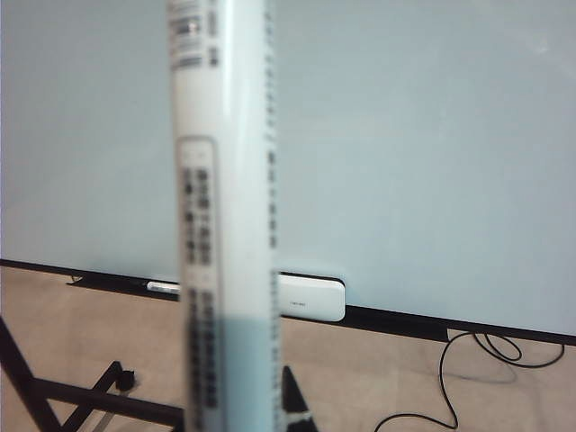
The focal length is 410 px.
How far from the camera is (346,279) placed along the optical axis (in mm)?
568

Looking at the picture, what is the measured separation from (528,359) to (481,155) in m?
1.13

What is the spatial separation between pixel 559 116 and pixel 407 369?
3.527 feet

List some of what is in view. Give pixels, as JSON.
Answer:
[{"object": "pen", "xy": [226, 207]}]

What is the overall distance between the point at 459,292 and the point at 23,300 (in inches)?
74.14

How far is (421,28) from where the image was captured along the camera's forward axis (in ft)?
1.29

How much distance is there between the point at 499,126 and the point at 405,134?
0.302ft

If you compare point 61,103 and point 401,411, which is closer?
point 61,103

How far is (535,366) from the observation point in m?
1.26

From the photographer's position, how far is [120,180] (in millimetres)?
594

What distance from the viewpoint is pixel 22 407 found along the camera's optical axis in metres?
1.30

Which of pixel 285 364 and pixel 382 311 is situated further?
pixel 285 364

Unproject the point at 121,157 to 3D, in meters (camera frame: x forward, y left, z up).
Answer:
(0.572, 0.238, 0.079)

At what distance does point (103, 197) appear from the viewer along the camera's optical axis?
620 mm

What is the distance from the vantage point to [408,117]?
0.44m

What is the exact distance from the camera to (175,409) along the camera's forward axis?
897 mm

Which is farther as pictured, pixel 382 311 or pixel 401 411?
pixel 401 411

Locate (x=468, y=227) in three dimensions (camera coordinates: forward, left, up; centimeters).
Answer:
(48.0, -20.5, -1.5)
